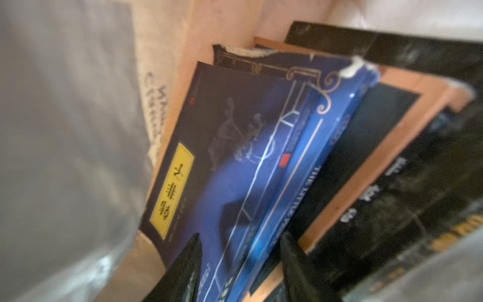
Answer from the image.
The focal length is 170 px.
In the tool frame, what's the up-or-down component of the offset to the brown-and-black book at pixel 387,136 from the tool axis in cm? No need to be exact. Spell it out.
Up six centimetres.
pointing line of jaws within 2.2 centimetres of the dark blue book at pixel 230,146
No.
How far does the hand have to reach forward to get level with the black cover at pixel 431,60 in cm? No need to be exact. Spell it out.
Two centimetres.
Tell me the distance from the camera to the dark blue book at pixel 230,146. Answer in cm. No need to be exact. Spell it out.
Eleven centimetres.
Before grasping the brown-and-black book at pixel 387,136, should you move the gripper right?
Yes.
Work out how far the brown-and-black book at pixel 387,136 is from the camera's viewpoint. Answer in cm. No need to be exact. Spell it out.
Seven centimetres.
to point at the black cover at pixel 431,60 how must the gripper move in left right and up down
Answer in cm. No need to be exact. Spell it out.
Right eight centimetres, up nine centimetres.
